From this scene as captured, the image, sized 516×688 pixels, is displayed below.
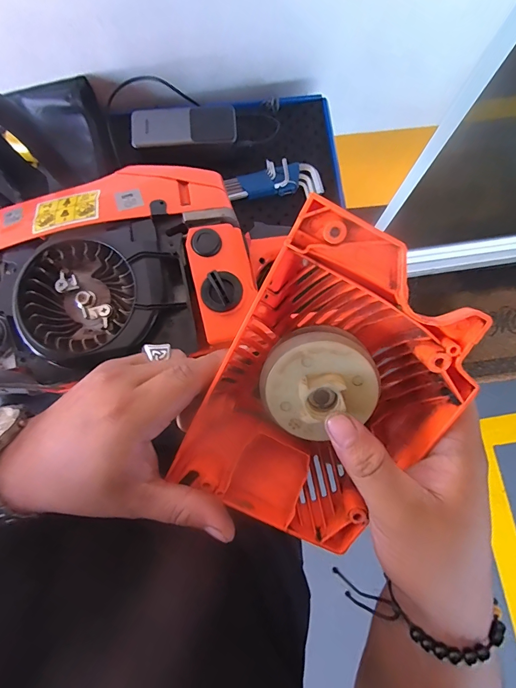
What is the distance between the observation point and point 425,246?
1.38 m

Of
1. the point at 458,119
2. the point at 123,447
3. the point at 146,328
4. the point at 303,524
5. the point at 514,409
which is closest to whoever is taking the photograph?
the point at 123,447

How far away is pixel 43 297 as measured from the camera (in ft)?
1.01

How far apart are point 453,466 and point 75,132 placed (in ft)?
1.82

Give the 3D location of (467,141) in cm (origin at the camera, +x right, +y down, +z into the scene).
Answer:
(71.3, -68.8, 123.3)

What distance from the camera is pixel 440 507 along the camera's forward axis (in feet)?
0.60

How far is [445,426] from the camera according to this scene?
198 mm

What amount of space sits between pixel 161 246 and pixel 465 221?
144.2cm

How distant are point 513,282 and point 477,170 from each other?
47.3cm

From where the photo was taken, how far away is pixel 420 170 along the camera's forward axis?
2.534ft

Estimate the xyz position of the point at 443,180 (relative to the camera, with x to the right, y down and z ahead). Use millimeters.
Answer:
(656, -579, 1283)

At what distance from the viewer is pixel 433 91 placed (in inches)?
22.53

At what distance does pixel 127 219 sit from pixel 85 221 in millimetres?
35

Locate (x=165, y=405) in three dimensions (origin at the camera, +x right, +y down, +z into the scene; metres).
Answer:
(-0.052, 0.034, 0.201)

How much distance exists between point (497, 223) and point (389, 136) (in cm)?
103.7

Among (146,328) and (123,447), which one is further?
(146,328)

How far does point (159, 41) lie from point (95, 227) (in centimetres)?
29.1

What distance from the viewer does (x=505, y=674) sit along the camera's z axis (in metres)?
1.18

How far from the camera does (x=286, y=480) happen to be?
0.25m

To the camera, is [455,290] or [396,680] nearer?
[396,680]

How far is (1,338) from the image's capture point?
0.982ft

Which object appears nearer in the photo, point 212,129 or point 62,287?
point 62,287

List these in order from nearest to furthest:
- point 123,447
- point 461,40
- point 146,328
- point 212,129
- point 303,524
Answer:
1. point 123,447
2. point 303,524
3. point 146,328
4. point 212,129
5. point 461,40
